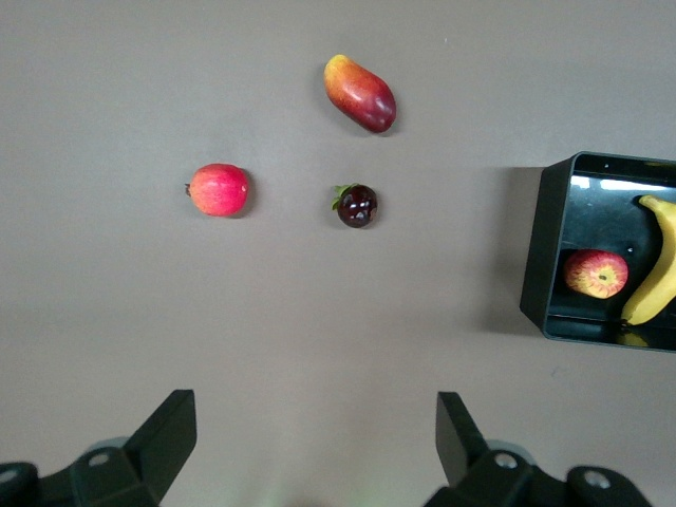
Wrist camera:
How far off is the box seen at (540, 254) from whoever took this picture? about 0.574 metres
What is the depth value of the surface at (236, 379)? about 0.660 metres
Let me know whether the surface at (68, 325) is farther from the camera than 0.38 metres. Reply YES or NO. YES
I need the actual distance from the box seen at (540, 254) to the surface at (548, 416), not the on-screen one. about 0.276 metres
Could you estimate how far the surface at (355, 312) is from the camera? about 0.638 metres
